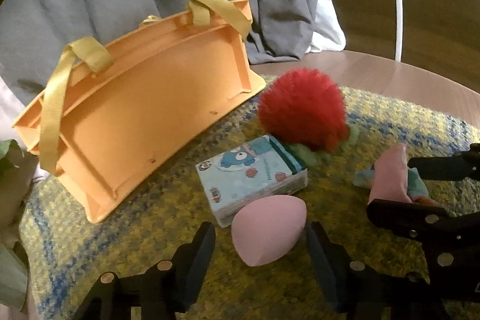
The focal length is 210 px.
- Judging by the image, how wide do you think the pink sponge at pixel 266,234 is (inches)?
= 1.8
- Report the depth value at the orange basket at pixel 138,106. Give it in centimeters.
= 16.3
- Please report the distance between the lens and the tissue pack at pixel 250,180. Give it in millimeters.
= 136
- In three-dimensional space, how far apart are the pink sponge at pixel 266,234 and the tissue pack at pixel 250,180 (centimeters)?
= 4.2
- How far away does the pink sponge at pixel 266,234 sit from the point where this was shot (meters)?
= 0.106
